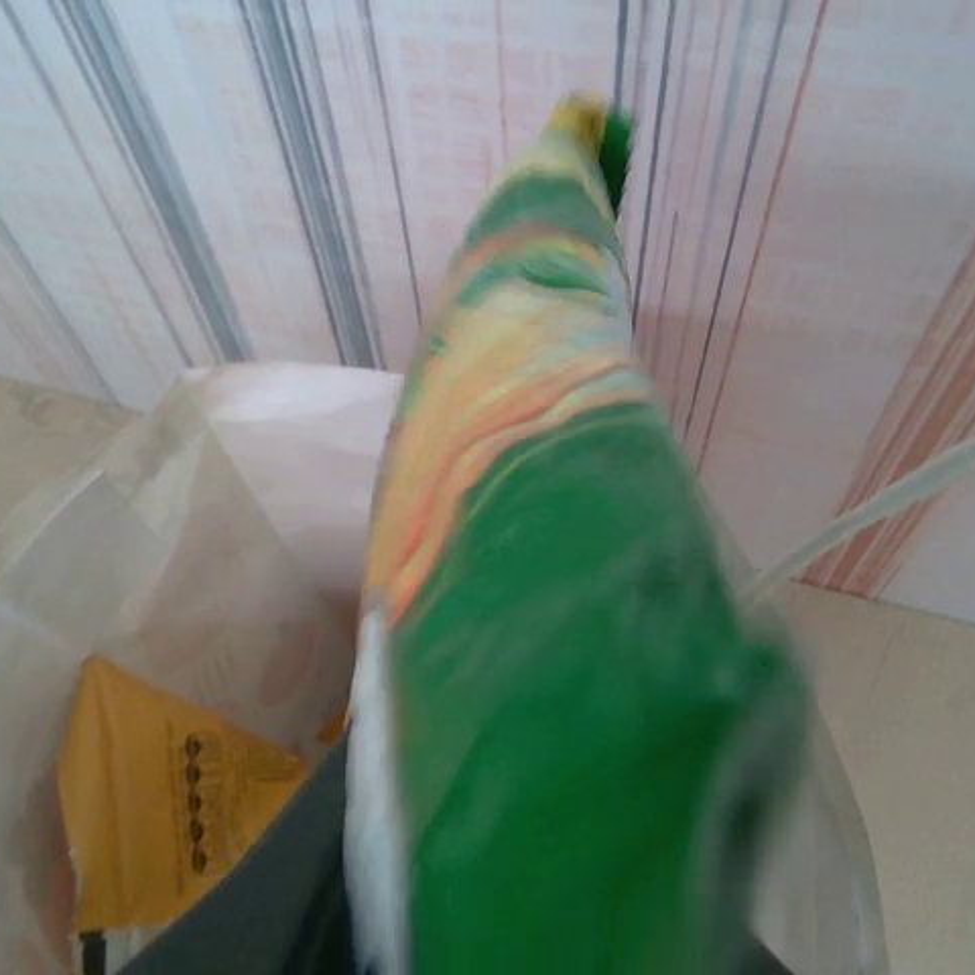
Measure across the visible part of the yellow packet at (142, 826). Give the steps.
Physical size ≈ 6.8 cm
Opposite edges: (93, 929), (201, 706)
Apparent size = √((201 - 93)² + (929 - 706)²) = 248 px
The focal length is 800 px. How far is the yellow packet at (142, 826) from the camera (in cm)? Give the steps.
Depth = focal length × physical size / apparent size = 800 × 6.8 / 248 = 21.9 cm
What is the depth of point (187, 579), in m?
0.254
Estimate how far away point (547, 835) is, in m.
0.069
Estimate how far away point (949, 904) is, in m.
0.352
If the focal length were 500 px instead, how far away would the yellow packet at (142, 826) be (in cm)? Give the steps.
Depth = focal length × physical size / apparent size = 500 × 6.8 / 248 = 13.7 cm
